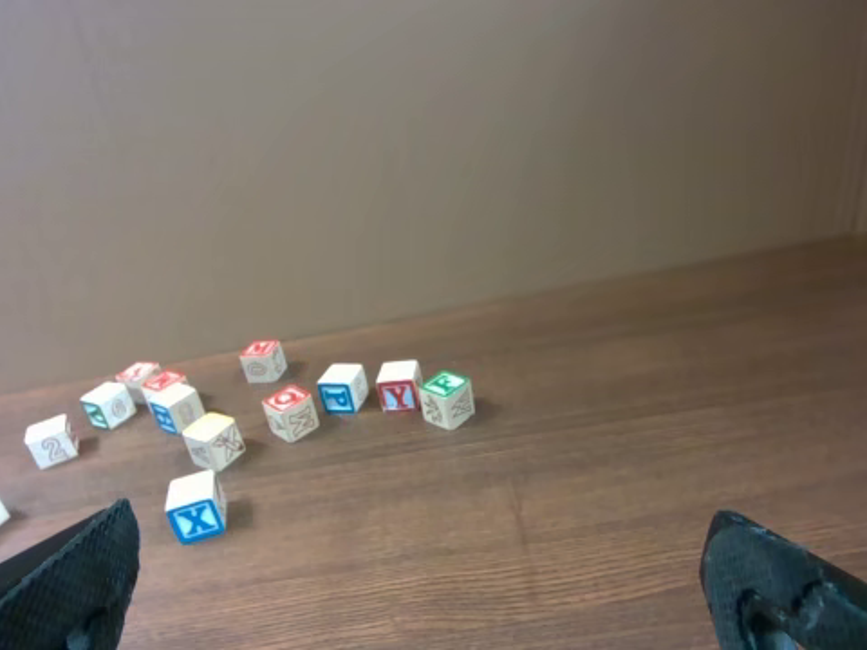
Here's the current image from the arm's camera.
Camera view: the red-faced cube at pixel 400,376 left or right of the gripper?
Left
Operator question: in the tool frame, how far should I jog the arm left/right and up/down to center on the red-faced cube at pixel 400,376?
1.9 cm left, then 15.9 cm down
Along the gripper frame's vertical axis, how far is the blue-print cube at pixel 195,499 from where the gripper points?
18.1 cm down
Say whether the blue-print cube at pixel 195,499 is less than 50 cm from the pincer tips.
Yes
